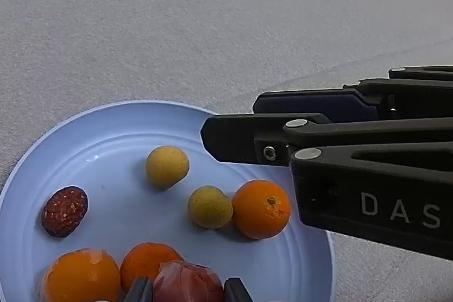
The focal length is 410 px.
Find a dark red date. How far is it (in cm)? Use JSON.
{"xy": [63, 209], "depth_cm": 22.0}
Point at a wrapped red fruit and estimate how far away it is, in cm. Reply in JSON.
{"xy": [187, 297], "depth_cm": 13.6}
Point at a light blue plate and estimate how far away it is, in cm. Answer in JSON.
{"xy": [105, 130], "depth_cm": 26.0}
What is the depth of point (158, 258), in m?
0.207
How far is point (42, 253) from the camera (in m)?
0.216
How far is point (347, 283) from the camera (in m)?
0.265
